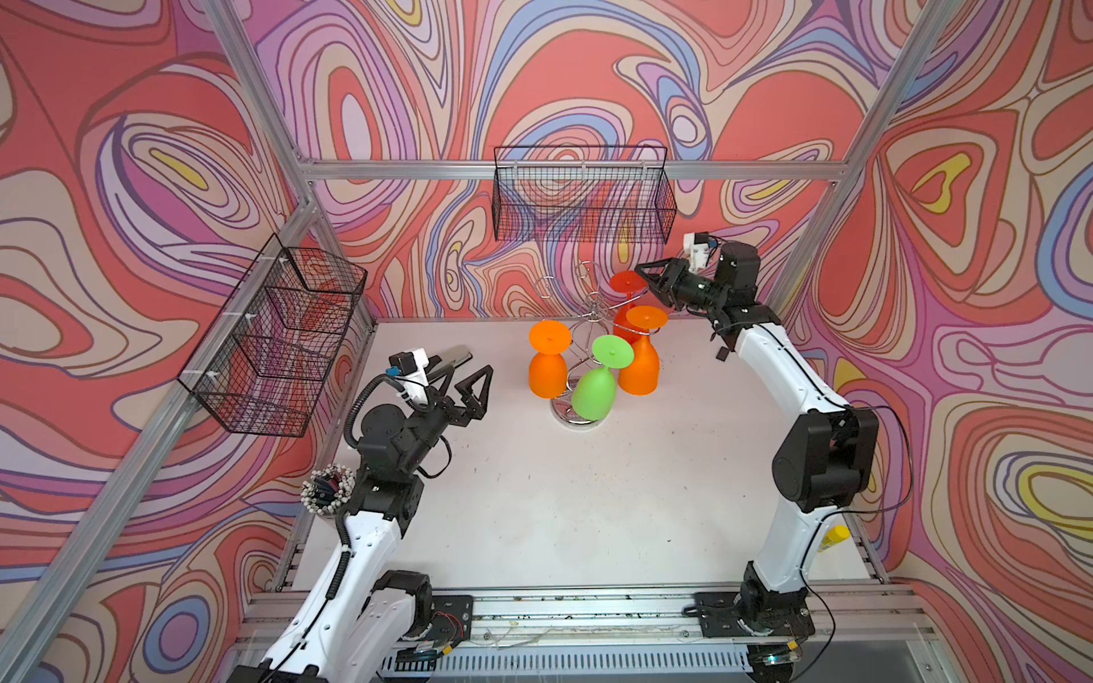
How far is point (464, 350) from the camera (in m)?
1.141
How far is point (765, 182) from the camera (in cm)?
98.2
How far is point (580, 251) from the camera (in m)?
1.122
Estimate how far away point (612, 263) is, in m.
1.150
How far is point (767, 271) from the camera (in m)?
1.172
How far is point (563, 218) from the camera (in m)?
1.047
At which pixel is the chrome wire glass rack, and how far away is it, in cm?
(582, 282), 119.9 cm
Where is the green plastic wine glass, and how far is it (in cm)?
(592, 398), 79.4 cm
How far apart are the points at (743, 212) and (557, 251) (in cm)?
47.7
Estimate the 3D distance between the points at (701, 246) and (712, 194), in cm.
30.5
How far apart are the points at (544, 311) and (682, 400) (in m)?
0.482
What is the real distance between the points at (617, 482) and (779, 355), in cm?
46.3
